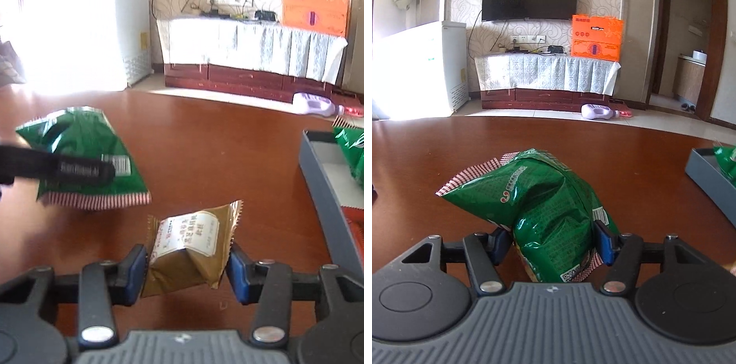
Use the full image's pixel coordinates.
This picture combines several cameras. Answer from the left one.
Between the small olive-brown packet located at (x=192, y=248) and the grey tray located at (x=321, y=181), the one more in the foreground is the small olive-brown packet.
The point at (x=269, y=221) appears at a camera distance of 26.2 centimetres.
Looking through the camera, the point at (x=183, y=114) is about 45.5 centimetres away.
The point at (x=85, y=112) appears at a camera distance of 27.3 centimetres.
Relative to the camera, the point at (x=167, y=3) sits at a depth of 208.8 centimetres.
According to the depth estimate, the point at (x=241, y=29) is 162.8 centimetres from the camera.
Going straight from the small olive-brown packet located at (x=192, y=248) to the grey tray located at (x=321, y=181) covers 18.5 centimetres.
